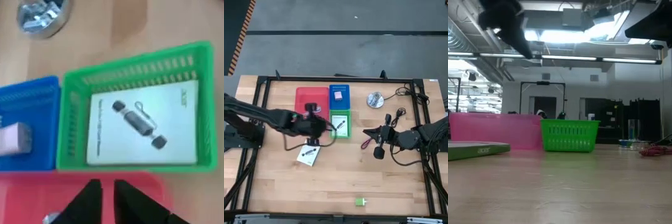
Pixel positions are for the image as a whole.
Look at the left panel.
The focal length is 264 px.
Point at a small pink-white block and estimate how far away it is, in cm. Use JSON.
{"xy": [12, 139], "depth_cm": 35.5}
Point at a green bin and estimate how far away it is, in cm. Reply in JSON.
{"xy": [138, 71], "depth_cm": 27.3}
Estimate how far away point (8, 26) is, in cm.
46.0
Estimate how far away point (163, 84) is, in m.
0.277
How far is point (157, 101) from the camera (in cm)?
27.6
